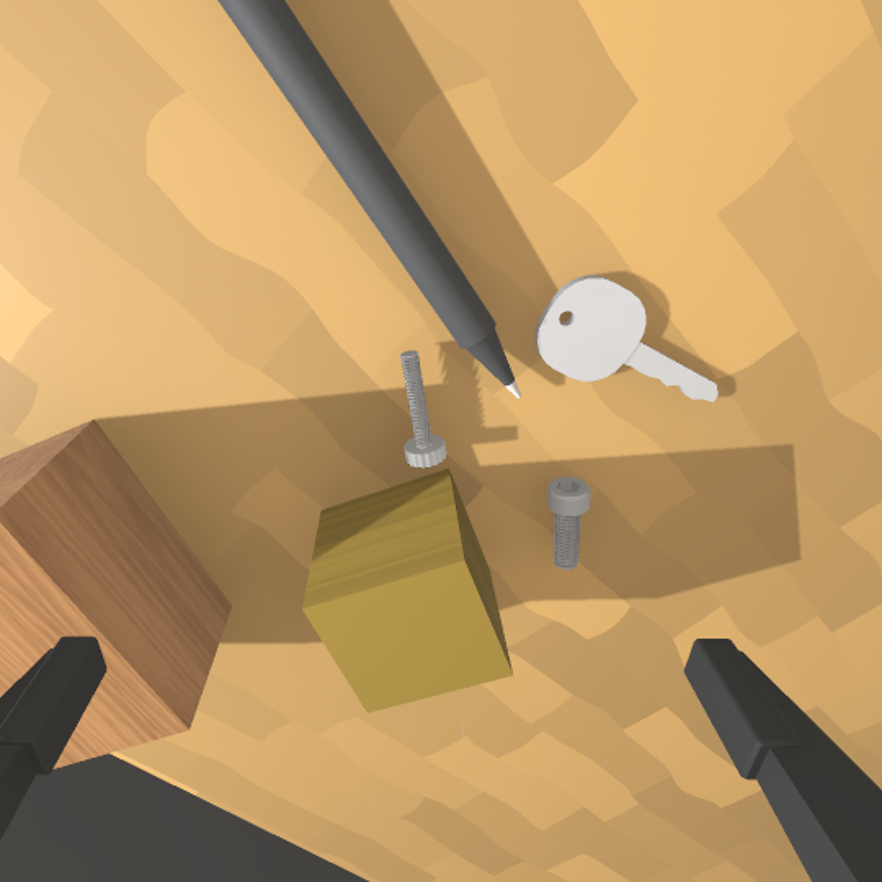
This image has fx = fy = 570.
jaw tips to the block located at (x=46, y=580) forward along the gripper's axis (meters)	0.034
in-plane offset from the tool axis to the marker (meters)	left 0.006 and up 0.070
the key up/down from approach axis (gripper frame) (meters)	up 0.031
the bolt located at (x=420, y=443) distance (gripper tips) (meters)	0.074
